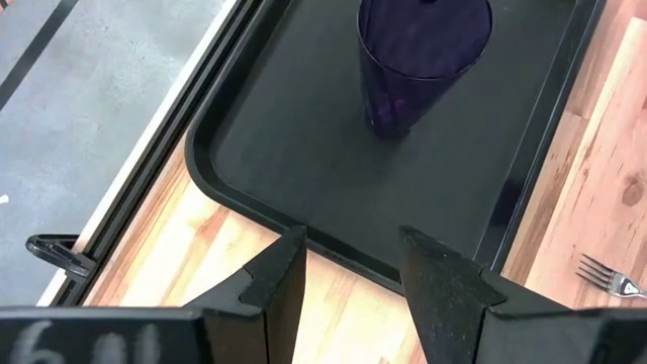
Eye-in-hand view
- the tray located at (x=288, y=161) lateral displacement relative to the gripper: Left 0.05 m.
- fingertip advance needed to reach the tray: 0.26 m.
- the fork L/R of the fingertips: Right.
